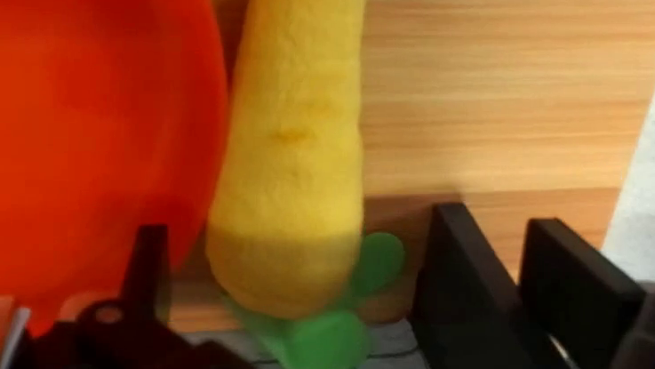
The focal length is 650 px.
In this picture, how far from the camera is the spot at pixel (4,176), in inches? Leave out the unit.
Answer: 6.9
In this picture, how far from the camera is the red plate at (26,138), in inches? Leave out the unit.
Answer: 6.8
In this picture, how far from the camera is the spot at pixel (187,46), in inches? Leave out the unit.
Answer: 6.5
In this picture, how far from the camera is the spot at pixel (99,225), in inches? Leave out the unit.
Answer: 7.4
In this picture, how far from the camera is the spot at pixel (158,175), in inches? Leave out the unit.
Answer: 7.2
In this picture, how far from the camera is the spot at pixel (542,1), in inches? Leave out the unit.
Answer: 7.3
